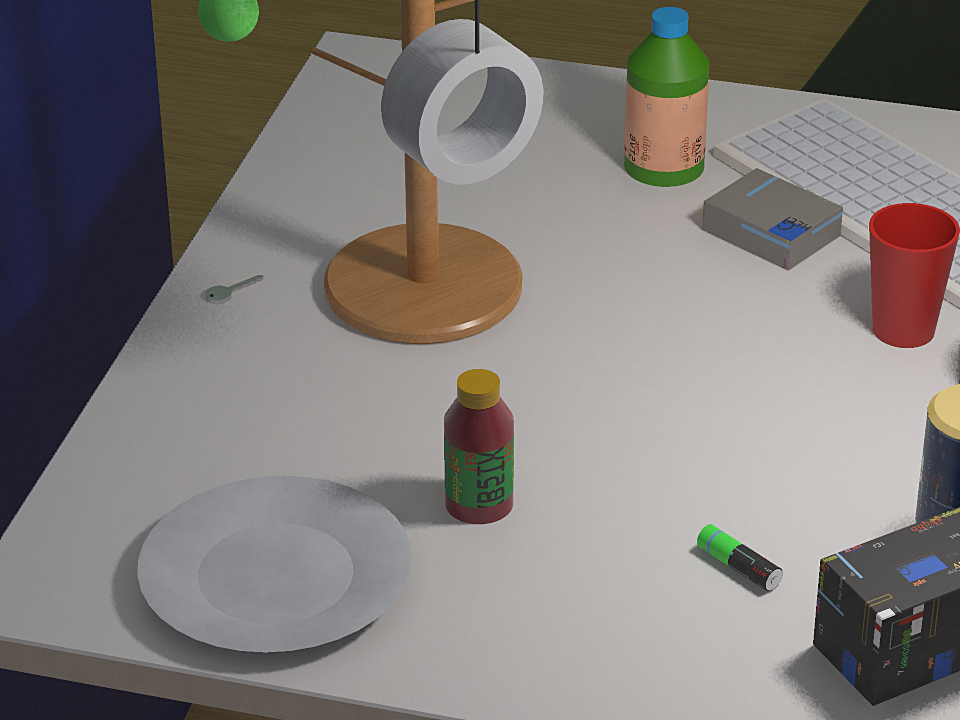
### is the camera less than 4 meters away from the key @ (227, 292)
yes

### Please report the distance between the lens and the spot at pixel (899, 166). I need it in metres.
About 2.29 meters from the camera.

### I want the one farther from the camera, the bottle @ (479, 451) or the spot at pixel (294, 120).
My answer is the spot at pixel (294, 120).

### At what distance from the camera does the cup @ (909, 271) appear in metres?
Its depth is about 2.05 meters.

### Tell me the distance between the camera and the plate @ (274, 564). I need it in metres.
Approximately 1.89 meters.

### What is the direct line distance between the spot at pixel (954, 174) and the key @ (227, 292) in metres?
0.62 meters or so.

### Find the distance between the spot at pixel (589, 249) and the camera. I need it in metres.
About 2.22 meters.

### Where along the depth axis is the spot at pixel (209, 378), counting from the camera in metres?
Its depth is about 2.08 meters.

